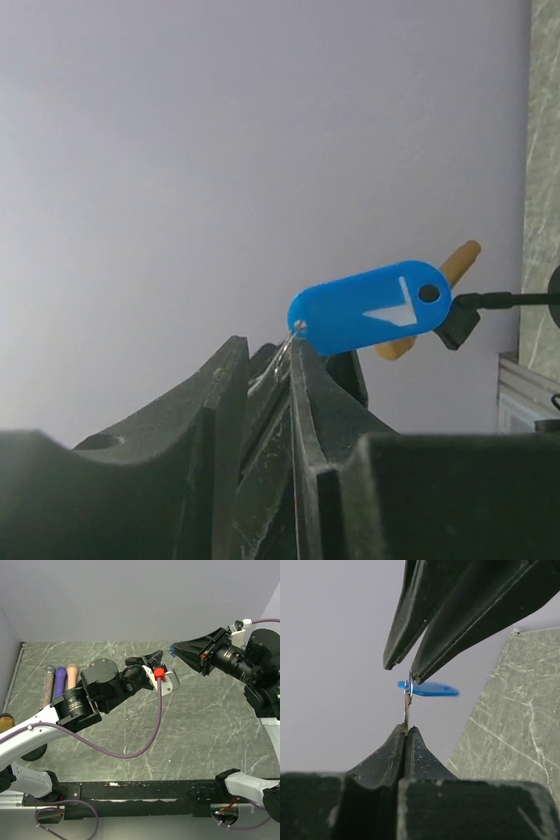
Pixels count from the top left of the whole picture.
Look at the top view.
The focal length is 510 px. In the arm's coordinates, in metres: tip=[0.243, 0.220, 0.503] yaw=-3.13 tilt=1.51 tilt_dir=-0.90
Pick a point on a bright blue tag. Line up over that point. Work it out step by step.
Bright blue tag: at (372, 307)
Spot straight below the gripper: (404, 339)
Offset right in the image ≈ -0.006 m
Offset up in the image ≈ 0.010 m
Image right, in the arm's axes = (cos(yaw), sin(yaw)) = (cos(-3.13), sin(-3.13)) = (-1.000, -0.012)
Image up, in the arm's axes = (-sin(yaw), cos(yaw)) = (0.012, -1.000)
Move = offset right × image right + offset up × image up = -0.006 × (-1.000, -0.012) + 0.010 × (0.012, -1.000) = (0.006, -0.010) m
Goal = tip + move = (0.243, 0.220) + (0.006, -0.010) = (0.249, 0.210) m
Distance to move = √(0.006² + (-0.010)²) = 0.012 m
Lined up before moving (within 0.02 m)? 0.012 < 0.02, so yes
